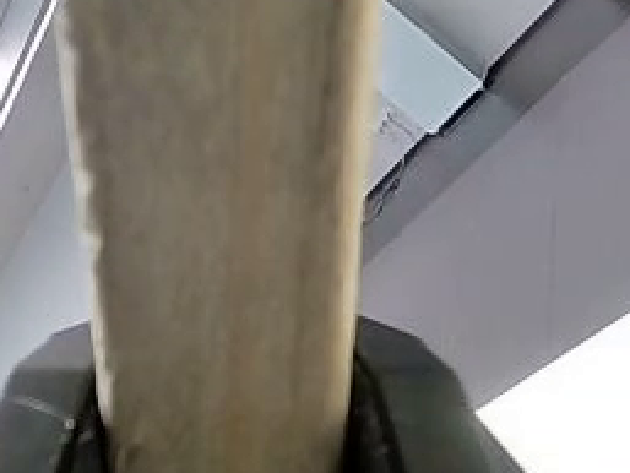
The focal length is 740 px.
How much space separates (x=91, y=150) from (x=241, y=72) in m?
0.013

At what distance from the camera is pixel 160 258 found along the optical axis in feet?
0.196

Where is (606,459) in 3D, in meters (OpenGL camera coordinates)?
(0.138, -0.107, -0.365)

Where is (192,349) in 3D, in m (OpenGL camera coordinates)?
(-0.010, -0.010, -0.062)

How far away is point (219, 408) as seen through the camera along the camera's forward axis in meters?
0.064

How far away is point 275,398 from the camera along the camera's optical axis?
0.211ft

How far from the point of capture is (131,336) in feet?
0.201

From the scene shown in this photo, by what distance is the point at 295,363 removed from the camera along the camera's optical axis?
6.4cm

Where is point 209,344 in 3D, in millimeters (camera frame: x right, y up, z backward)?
(-9, -9, -62)

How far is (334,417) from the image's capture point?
0.066 metres

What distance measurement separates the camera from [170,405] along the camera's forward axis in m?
0.064

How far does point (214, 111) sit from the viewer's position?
0.058 metres

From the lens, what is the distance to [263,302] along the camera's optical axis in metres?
0.062
